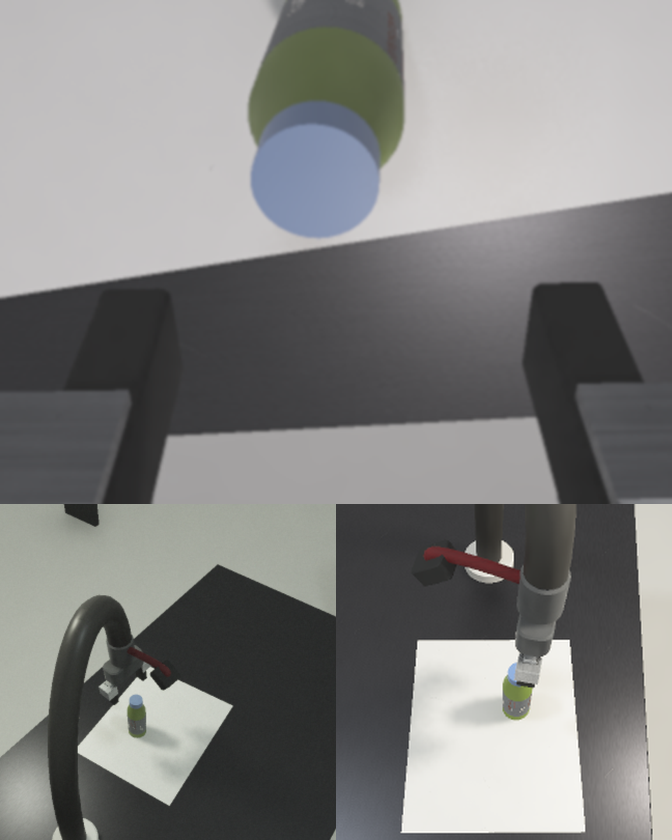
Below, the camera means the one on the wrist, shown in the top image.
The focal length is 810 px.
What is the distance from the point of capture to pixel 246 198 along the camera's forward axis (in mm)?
330

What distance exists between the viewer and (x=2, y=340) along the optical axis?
381 millimetres

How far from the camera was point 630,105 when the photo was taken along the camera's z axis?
0.298 meters

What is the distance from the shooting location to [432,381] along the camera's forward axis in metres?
0.379

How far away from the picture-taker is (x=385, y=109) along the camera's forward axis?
204 mm

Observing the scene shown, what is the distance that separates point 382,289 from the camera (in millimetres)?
352

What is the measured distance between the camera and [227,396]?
39.2cm

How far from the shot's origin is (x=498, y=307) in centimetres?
35.3

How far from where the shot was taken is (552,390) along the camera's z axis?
143 millimetres
